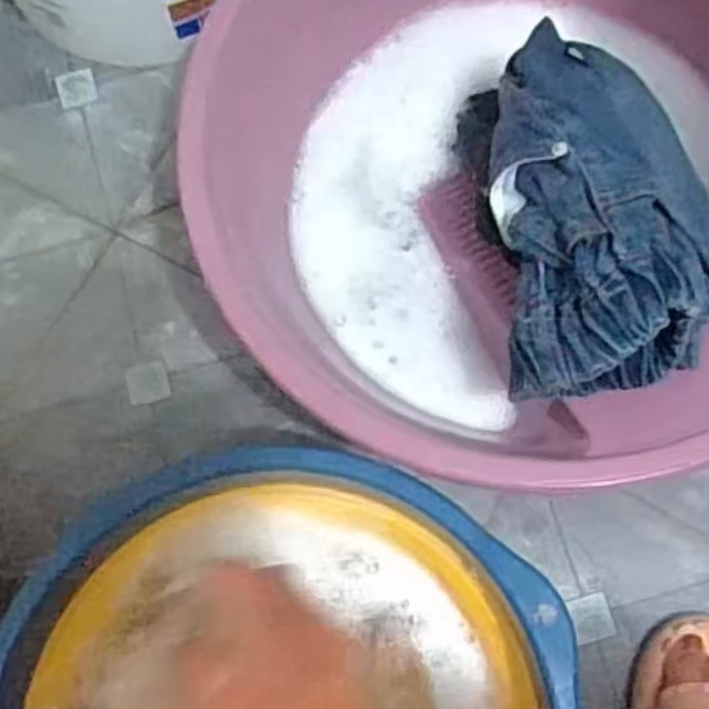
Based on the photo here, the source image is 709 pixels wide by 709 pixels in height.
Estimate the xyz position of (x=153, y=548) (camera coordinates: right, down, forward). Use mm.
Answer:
(-134, 129, 573)

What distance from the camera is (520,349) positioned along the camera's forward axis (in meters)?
0.552

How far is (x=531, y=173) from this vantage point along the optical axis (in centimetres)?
56.6

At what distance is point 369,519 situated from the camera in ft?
1.977

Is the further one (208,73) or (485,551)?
(208,73)

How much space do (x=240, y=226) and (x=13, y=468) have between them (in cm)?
27.5

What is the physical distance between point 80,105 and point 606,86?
47.9 cm

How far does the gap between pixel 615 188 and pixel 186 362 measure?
0.375 m

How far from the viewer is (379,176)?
2.397 feet

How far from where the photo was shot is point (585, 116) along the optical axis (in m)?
0.566

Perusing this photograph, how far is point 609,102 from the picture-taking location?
0.570 metres

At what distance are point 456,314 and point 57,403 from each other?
0.331 metres

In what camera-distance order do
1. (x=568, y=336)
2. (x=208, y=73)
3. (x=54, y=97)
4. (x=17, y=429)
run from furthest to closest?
(x=54, y=97), (x=17, y=429), (x=208, y=73), (x=568, y=336)

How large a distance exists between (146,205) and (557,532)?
0.451 m

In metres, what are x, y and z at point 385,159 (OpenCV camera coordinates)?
(0.025, -0.159, 0.735)

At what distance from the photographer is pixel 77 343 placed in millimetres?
735

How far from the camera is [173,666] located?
1.447 feet

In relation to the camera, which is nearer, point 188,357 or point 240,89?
point 240,89

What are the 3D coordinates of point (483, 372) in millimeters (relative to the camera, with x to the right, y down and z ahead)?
(99, 15, 668)

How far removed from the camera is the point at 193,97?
617mm

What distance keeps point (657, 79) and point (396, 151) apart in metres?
0.233

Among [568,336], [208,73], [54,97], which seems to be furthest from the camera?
[54,97]

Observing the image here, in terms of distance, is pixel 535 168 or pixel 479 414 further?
pixel 479 414
